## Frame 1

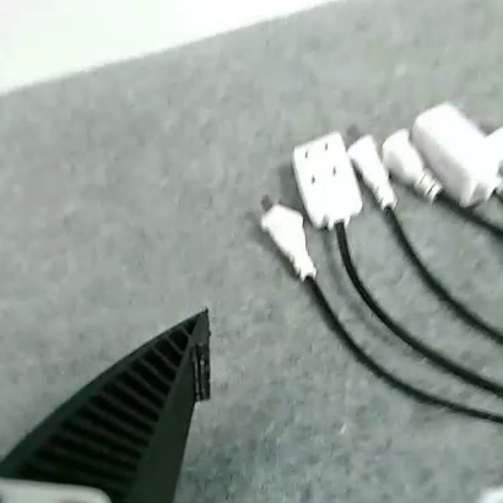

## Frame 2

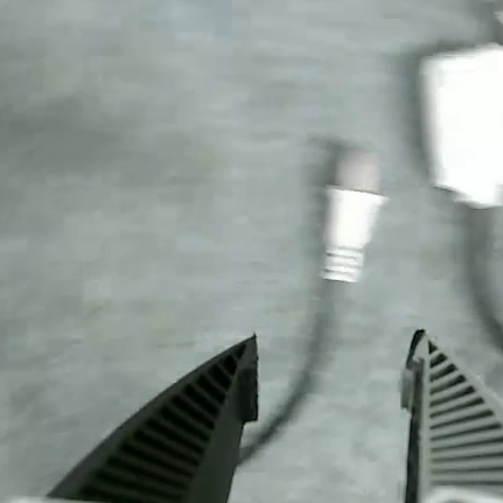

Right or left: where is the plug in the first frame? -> right
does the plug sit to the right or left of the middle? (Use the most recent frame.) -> right
